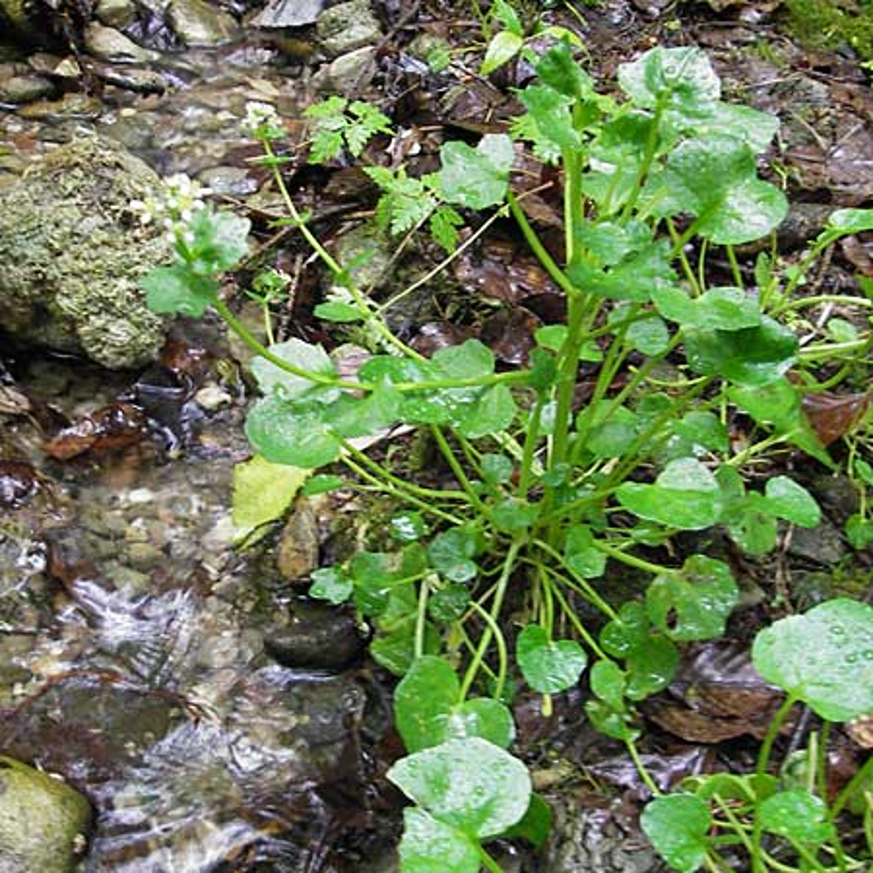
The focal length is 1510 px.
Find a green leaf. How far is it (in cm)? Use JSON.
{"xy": [466, 786], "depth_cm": 43.4}
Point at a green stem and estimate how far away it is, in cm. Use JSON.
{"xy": [493, 615], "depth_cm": 55.2}
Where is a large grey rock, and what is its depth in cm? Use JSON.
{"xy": [113, 45], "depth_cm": 97.7}
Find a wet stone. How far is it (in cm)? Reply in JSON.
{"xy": [315, 637], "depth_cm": 60.5}
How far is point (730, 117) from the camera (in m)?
0.50
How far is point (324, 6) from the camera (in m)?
1.01
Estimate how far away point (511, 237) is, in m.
0.74
